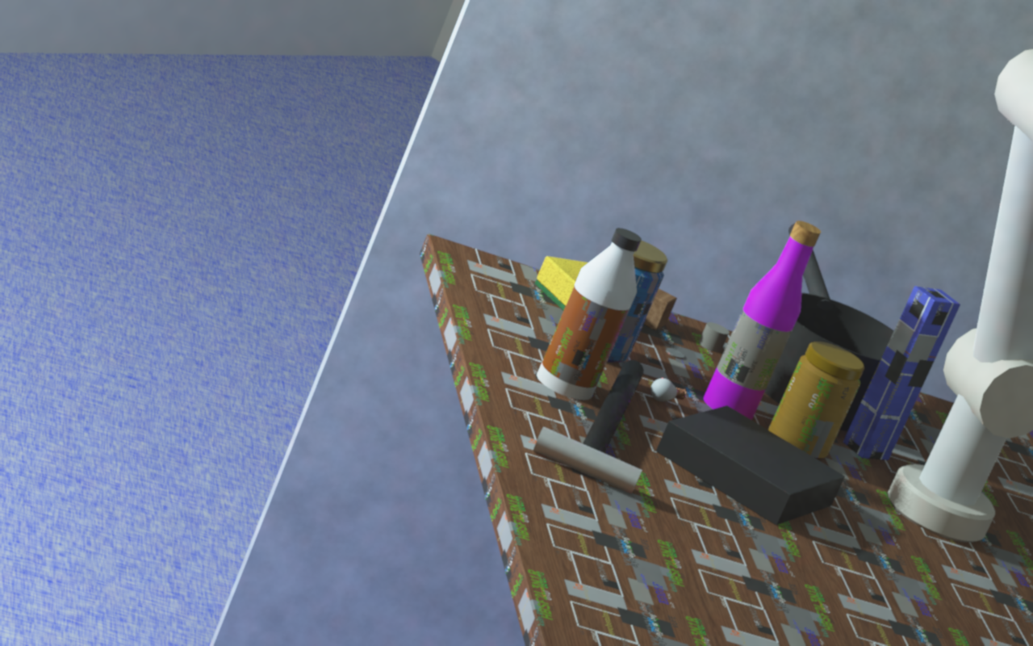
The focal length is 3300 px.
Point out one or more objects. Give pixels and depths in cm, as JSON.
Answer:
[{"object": "box", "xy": [750, 464], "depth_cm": 347.4}]

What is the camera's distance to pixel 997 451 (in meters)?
3.614

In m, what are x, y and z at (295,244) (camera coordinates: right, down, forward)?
(-0.398, -0.142, 5.962)

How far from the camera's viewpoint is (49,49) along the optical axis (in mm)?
6422

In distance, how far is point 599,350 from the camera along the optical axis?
3.552 m

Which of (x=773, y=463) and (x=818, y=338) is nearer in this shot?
(x=773, y=463)

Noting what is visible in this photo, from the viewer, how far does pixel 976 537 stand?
3.627 metres

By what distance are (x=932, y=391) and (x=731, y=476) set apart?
0.886 meters

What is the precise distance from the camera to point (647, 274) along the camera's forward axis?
12.070 feet

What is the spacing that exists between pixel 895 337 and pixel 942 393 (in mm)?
596

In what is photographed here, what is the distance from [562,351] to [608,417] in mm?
113

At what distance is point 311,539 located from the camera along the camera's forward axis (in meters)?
4.267

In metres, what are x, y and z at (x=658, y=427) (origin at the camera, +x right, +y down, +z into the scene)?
(0.154, 0.113, 3.586)

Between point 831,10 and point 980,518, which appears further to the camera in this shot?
point 831,10

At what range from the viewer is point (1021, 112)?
3445 mm

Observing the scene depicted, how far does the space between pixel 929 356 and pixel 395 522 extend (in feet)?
2.814

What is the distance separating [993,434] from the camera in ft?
11.733

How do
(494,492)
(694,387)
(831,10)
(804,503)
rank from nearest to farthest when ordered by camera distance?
(494,492), (804,503), (694,387), (831,10)
